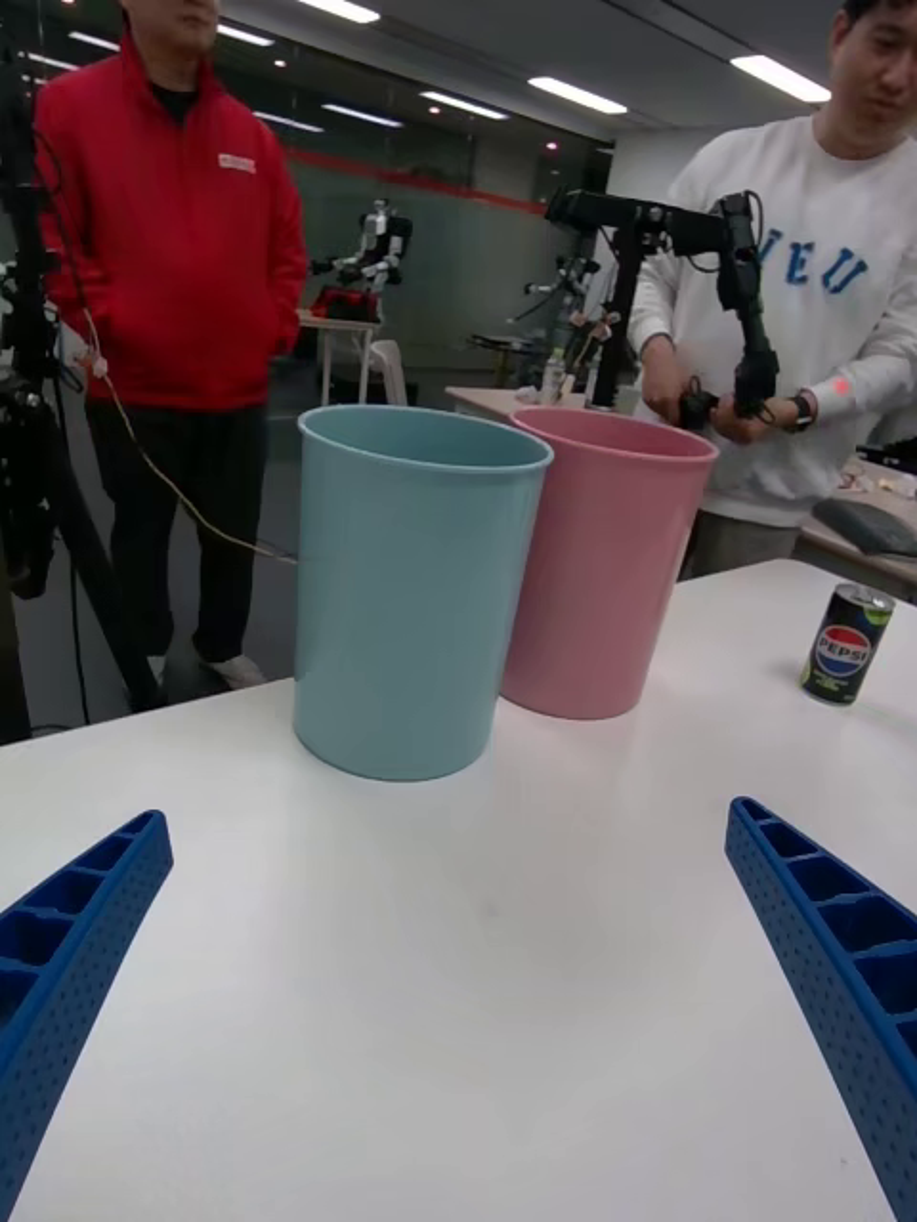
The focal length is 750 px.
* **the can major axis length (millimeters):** 107
